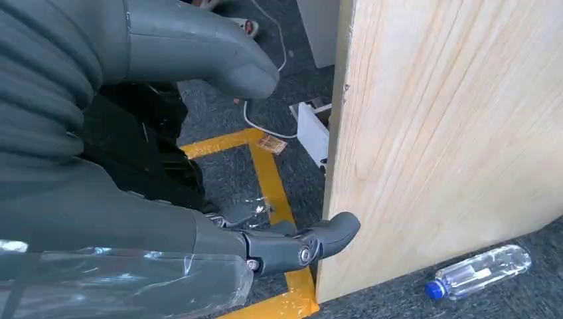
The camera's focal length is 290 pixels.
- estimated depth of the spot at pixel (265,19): 161.6 centimeters
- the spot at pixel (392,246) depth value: 44.4 centimeters
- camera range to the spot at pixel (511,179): 35.8 centimeters
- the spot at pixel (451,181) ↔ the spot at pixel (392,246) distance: 17.4 centimeters
